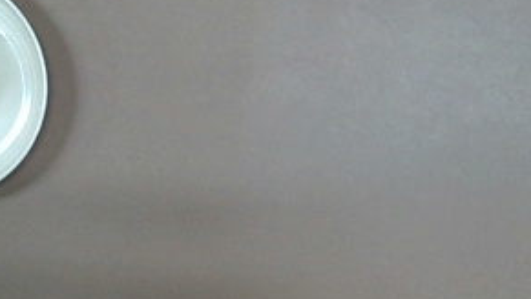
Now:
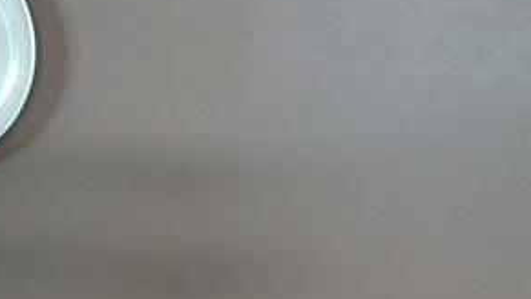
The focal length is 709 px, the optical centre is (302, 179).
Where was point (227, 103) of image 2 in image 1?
[228, 137]
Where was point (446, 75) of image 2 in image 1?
[435, 111]
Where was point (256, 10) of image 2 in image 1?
[256, 50]
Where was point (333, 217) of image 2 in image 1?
[329, 247]
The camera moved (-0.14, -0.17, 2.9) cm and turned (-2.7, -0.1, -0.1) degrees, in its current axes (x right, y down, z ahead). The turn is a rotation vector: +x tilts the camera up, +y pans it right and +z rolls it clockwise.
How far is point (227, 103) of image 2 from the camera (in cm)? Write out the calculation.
Match in image 1: (228, 137)
Lens distortion: small
Corrected for the turn = (228, 137) rotated by (2.7, 0.1, 0.1) degrees = (229, 103)
Parallax in x = 229 - 227 = 2 px, too small to triangulate
Depth by eye ~ 58.3 cm
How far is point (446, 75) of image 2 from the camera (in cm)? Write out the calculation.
Match in image 1: (435, 111)
Lens distortion: small
Corrected for the turn = (435, 111) rotated by (2.7, 0.1, 0.1) degrees = (437, 77)
Parallax in x = 437 - 446 = -9 px, too small to triangulate
Depth by eye ~ 57.5 cm
